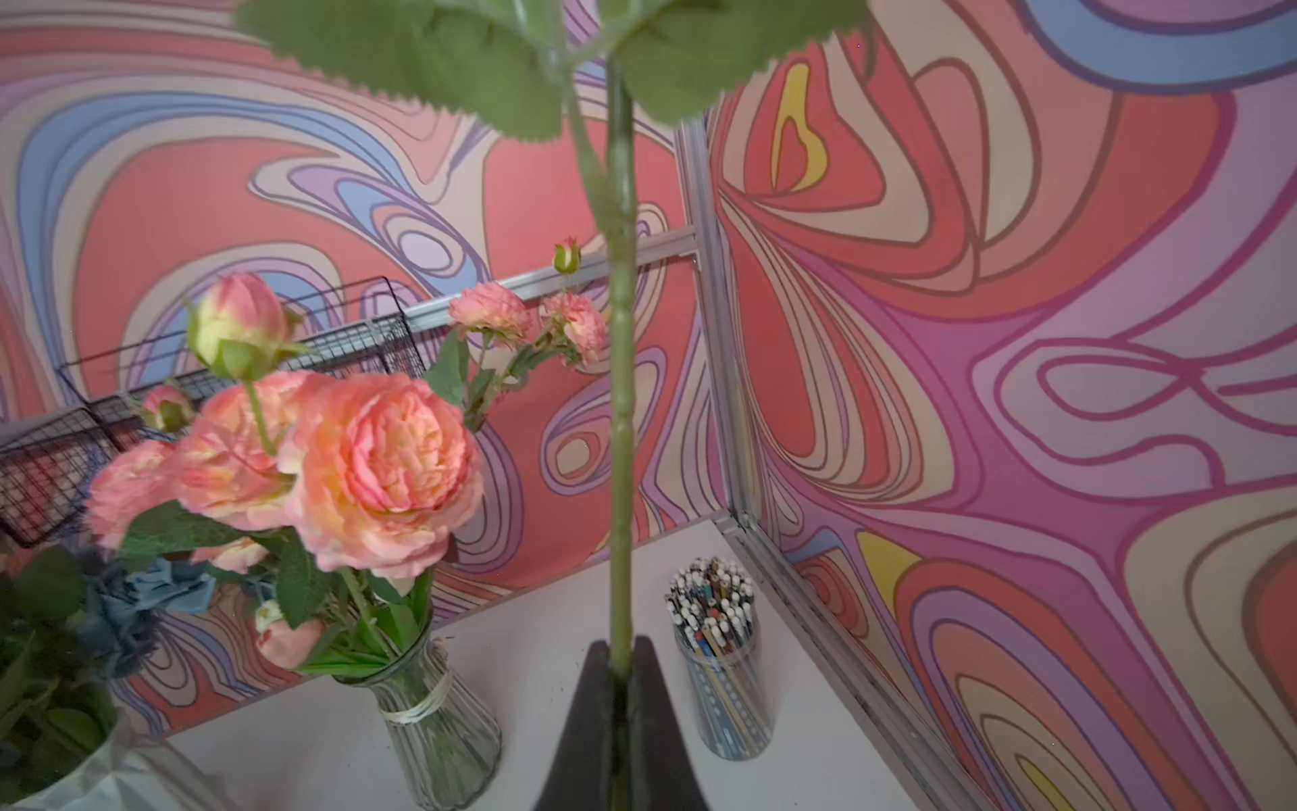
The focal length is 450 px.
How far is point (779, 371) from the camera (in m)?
0.566
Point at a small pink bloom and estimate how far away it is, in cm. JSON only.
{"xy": [488, 308], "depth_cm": 41.9}
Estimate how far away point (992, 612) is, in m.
0.354
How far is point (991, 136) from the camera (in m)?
0.249
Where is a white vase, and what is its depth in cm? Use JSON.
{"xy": [137, 775], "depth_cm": 38.9}
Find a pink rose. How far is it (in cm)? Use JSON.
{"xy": [380, 454], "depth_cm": 17.0}
